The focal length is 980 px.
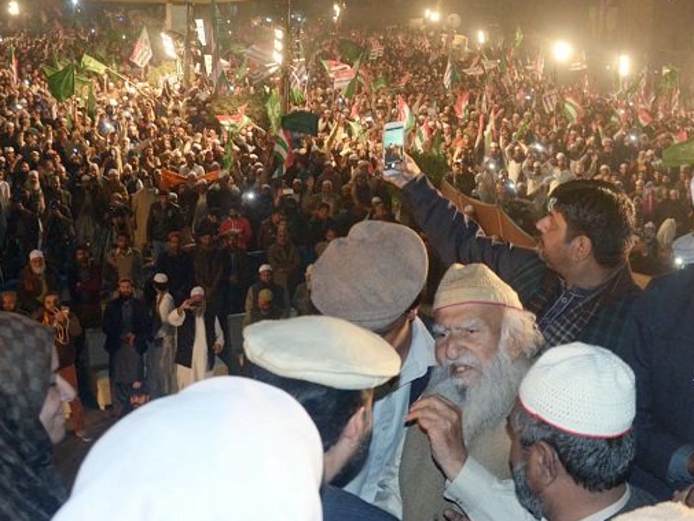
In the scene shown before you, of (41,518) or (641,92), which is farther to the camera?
(641,92)

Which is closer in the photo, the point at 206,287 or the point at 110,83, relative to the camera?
the point at 206,287

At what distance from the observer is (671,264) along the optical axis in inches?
386

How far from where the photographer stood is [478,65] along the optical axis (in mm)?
26189

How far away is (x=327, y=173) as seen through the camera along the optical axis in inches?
547

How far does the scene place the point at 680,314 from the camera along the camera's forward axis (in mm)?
3084

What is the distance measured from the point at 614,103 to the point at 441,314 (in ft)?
66.3

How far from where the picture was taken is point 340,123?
700 inches

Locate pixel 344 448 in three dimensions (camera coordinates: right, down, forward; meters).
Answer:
(-0.01, 0.41, 2.14)

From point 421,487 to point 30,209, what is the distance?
9.98 meters

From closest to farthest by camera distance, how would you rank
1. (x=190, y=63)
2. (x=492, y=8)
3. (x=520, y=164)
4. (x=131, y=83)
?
(x=520, y=164) < (x=131, y=83) < (x=190, y=63) < (x=492, y=8)

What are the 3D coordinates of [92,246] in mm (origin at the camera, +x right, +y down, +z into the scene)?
(-3066, -165, 11979)

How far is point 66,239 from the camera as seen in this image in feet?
37.9

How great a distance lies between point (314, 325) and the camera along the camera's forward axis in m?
2.23

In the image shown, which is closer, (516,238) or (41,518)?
(41,518)

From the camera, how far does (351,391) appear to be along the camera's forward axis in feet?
6.95

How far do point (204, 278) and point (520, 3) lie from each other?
51.6 metres

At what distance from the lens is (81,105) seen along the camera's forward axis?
20330 millimetres

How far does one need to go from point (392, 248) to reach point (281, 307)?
6.58 metres

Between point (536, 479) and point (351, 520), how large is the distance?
46cm

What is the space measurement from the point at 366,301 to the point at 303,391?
91 centimetres

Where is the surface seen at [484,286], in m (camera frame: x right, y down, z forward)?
(0.43, 0.08, 3.08)

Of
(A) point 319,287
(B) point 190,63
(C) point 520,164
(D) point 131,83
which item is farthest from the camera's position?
(B) point 190,63
